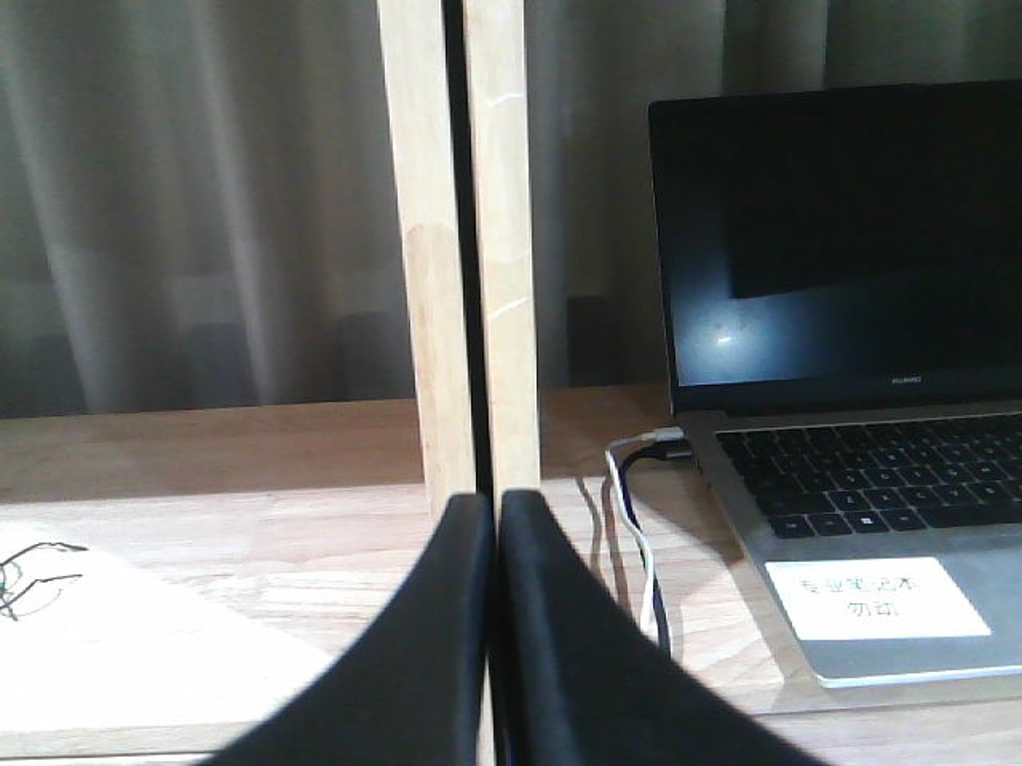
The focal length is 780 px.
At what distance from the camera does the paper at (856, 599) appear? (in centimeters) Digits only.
35.5

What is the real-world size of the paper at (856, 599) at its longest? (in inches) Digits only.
3.2

